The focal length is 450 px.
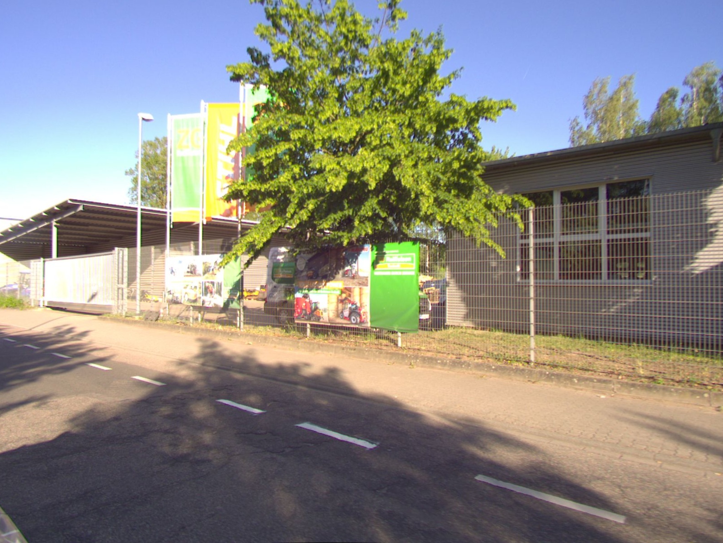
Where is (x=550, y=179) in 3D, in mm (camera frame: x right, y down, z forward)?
(4685, -2219, 11609)

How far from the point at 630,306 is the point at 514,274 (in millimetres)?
2624

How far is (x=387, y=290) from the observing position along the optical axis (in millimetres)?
9058

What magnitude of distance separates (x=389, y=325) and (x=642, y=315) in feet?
19.0

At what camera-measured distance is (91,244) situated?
127 feet

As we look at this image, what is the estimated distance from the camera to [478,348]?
956 centimetres

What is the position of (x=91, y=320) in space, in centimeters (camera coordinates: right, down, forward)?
(-1109, 197, 1785)

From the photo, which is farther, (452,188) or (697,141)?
(697,141)

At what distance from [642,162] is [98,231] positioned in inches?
1338

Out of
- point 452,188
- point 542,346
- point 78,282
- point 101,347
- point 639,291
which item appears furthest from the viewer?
point 78,282

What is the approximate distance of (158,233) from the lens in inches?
1282

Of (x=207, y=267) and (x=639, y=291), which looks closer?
(x=639, y=291)

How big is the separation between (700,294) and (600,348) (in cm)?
228

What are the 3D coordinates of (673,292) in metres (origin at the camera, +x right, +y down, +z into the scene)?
(6.60, 0.42, 10.05)

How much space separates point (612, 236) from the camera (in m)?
10.8

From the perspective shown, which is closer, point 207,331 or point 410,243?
point 410,243

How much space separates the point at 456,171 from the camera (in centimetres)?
831

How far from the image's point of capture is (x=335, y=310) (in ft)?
32.3

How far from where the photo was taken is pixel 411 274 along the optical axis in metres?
8.75

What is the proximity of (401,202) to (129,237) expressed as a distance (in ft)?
107

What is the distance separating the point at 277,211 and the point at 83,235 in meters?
30.4

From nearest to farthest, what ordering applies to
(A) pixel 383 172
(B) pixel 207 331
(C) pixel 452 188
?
(A) pixel 383 172 < (C) pixel 452 188 < (B) pixel 207 331

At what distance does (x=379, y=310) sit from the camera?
9.13 meters
